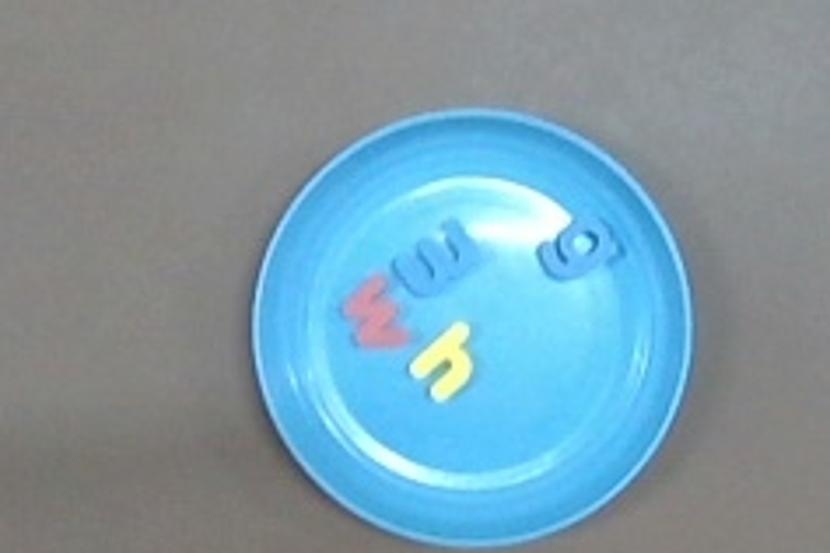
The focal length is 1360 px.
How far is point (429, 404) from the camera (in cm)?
62.9
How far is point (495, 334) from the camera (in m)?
0.627
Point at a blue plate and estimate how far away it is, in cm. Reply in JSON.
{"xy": [478, 288], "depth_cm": 62.5}
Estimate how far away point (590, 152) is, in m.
0.606
